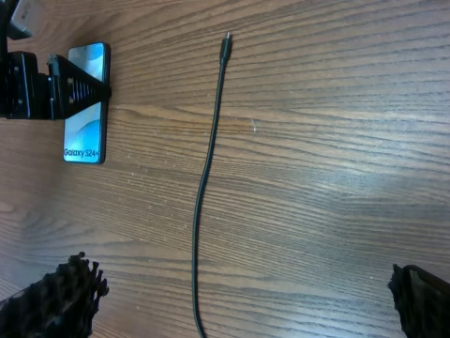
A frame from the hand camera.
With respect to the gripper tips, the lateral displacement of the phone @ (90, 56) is 8 inches to the left.
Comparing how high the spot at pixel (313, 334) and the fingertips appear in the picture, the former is lower.
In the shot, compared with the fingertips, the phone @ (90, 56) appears higher.
